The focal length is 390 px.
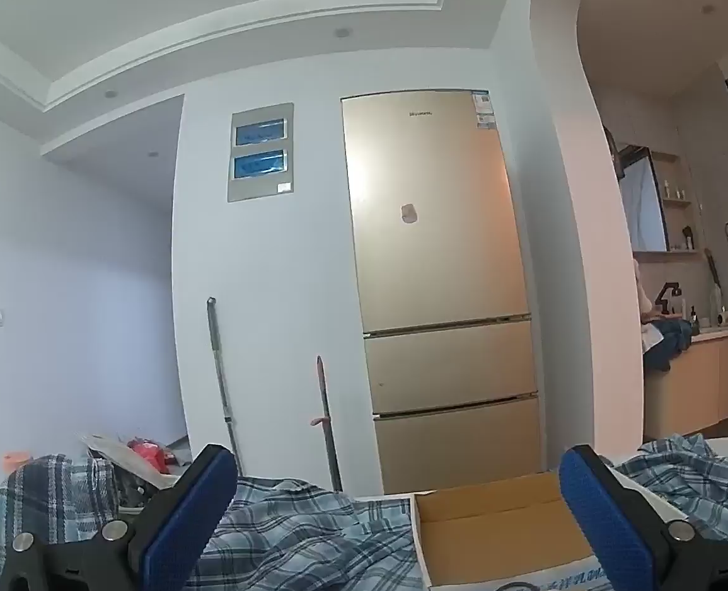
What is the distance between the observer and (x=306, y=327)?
1.661m

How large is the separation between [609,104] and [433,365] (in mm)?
1853

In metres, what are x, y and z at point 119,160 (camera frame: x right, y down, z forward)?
(-1.867, -1.059, 2.395)

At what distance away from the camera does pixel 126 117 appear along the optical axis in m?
1.911

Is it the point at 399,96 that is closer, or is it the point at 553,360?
the point at 399,96

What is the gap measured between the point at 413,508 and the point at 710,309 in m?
2.142

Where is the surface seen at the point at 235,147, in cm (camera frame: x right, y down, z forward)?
(-64.6, -74.2, 176.3)

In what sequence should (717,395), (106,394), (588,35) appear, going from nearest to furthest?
1. (717,395)
2. (588,35)
3. (106,394)

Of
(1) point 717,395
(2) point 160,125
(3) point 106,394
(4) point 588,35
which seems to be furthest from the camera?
(3) point 106,394

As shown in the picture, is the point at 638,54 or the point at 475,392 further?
the point at 638,54

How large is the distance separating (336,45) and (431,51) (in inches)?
19.90

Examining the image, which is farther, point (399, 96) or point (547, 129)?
point (547, 129)

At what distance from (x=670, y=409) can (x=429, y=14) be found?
2.064 metres

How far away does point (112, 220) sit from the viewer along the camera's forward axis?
2.772 m

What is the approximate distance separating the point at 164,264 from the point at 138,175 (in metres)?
1.051

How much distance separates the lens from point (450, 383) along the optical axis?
110.8 centimetres

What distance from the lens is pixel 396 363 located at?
1124mm

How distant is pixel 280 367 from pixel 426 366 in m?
0.772

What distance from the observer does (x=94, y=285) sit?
252.7 cm

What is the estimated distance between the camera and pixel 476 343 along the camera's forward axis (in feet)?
3.661

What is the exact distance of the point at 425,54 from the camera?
5.851 feet

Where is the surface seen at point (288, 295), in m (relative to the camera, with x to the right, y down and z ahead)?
(-0.328, -0.004, 1.679)

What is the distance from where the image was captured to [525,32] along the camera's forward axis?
4.253 ft
